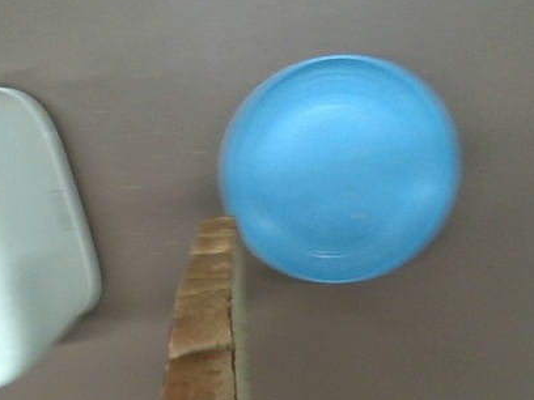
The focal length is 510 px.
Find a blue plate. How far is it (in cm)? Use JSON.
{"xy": [338, 171], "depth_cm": 45.4}
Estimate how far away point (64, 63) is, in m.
0.451
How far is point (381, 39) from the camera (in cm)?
42.1
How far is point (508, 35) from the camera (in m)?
0.411
